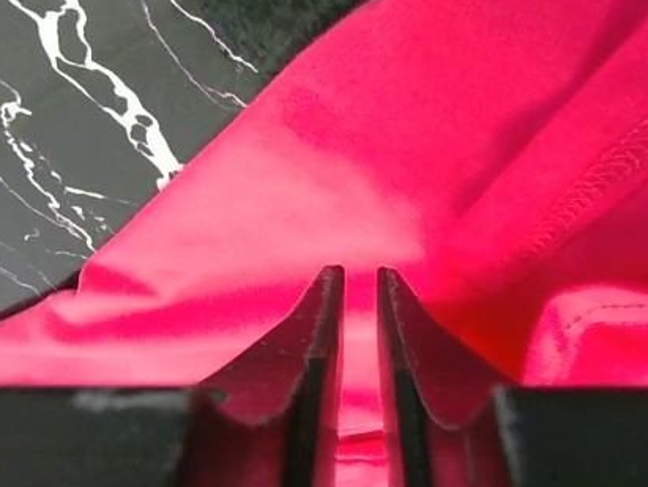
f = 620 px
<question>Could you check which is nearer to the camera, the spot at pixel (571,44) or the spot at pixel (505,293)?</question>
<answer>spot at pixel (571,44)</answer>
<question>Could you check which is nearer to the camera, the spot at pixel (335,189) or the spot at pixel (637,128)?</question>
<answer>spot at pixel (637,128)</answer>
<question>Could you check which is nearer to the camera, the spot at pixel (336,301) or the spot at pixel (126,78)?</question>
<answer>spot at pixel (336,301)</answer>
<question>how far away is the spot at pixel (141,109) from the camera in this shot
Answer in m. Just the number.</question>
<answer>0.186</answer>
